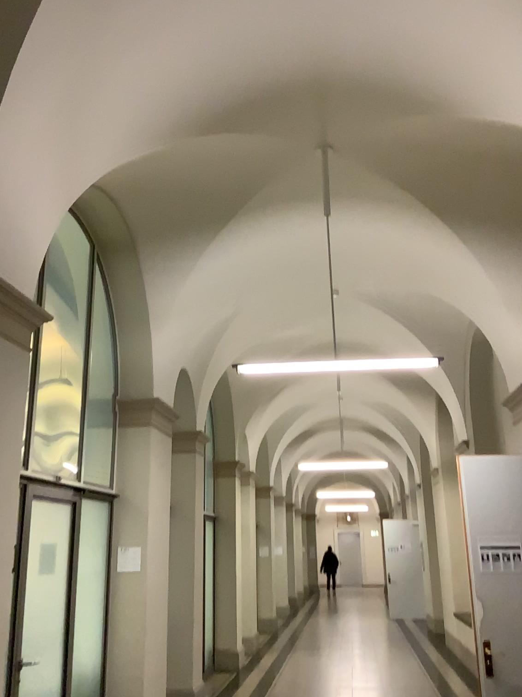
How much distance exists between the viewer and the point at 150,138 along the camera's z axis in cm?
490

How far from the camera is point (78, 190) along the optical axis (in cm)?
462

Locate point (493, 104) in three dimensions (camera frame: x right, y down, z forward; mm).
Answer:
(1421, -1495, 4463)

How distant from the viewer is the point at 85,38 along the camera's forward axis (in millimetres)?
3728

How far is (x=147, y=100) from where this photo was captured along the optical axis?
446 cm

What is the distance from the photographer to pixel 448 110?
483cm

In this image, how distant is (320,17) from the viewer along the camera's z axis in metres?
4.25

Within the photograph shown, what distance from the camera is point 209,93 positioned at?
4.74 m

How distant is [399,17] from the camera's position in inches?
163

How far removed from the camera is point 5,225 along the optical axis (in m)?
3.82
